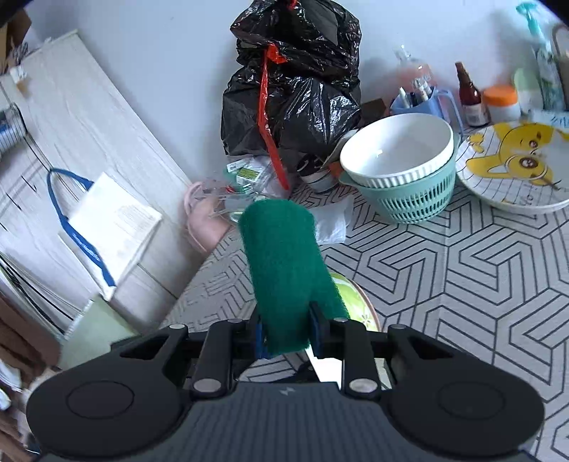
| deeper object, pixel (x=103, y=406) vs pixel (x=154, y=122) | pixel (x=154, y=122) |
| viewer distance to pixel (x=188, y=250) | 922 mm |
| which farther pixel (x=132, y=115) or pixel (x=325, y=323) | pixel (x=132, y=115) |
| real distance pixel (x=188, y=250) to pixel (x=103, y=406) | 936 mm |
